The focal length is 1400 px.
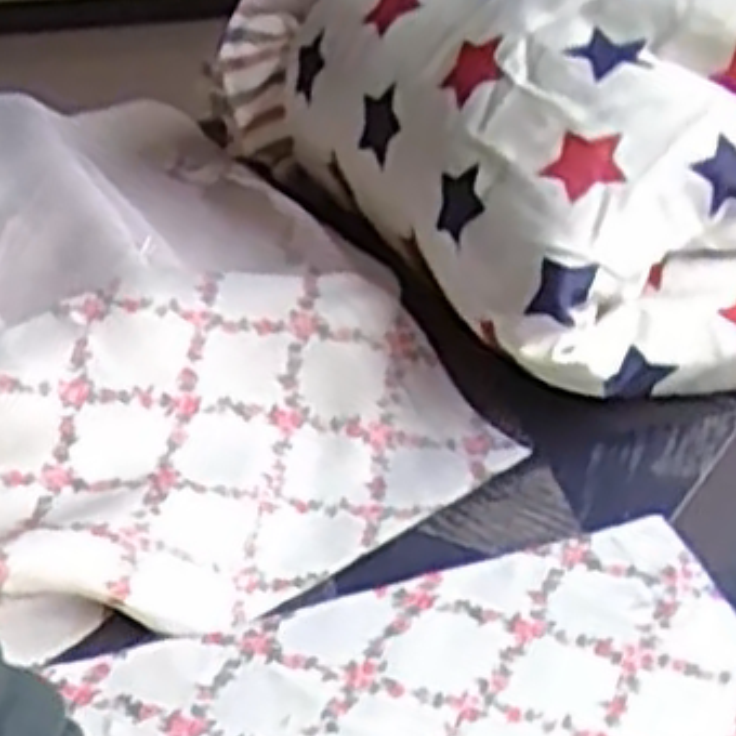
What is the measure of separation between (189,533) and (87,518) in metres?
0.047

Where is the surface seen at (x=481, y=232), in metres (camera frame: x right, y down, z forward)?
(0.058, -0.068, 0.716)

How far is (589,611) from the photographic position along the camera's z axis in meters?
0.622

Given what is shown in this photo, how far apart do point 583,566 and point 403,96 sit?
285mm

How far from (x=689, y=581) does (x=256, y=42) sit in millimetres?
461

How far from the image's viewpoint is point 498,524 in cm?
68.3

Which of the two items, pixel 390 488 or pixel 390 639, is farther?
pixel 390 488

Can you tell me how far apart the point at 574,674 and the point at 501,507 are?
0.123 m

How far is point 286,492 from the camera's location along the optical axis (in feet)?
2.310

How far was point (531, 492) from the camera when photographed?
2.309ft

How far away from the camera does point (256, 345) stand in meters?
0.752

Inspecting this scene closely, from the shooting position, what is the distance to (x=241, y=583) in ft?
2.139

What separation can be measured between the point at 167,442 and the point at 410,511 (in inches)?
5.06

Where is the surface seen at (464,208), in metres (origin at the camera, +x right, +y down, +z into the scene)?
(0.050, -0.081, 0.731)

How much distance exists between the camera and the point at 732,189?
69.9 cm

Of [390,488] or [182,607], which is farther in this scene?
[390,488]

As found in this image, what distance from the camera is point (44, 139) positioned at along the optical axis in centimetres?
98.8

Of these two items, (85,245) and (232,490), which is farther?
(85,245)

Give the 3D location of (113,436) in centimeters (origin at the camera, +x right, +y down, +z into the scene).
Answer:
(-12.8, 3.5, 71.5)

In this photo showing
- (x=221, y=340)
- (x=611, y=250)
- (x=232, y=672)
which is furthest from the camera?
(x=221, y=340)

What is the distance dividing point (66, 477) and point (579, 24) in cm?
35.2

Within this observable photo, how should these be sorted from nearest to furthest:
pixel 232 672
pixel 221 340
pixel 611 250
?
pixel 232 672, pixel 611 250, pixel 221 340

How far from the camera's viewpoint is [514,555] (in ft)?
2.154
